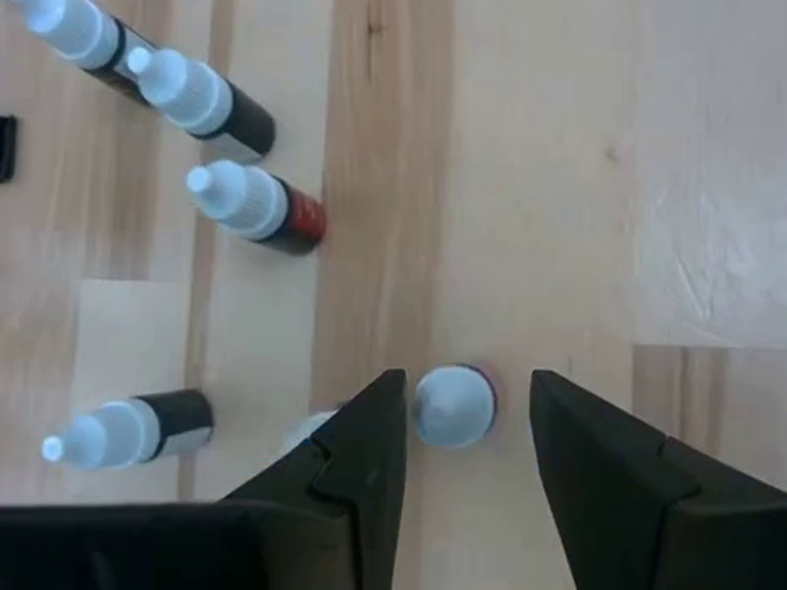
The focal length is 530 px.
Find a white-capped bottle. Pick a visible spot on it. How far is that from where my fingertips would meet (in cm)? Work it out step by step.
Where the fingertips would meet: pixel (469, 388), depth ≈ 10.9 cm
White-capped bottle: pixel (453, 403), depth ≈ 11.6 cm
Forward = object depth - fingertip depth = 11.6 - 10.9 = 0.7 cm
Right of the fingertips ≈ -0.3 cm
Down from the fingertips ≈ 0.5 cm
Distance = √(forward² + right² + down²) = √(0.7² + (-0.3)² + 0.5²) = 0.9 cm
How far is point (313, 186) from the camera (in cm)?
16.4
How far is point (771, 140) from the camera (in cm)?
13.4
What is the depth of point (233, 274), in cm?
16.8
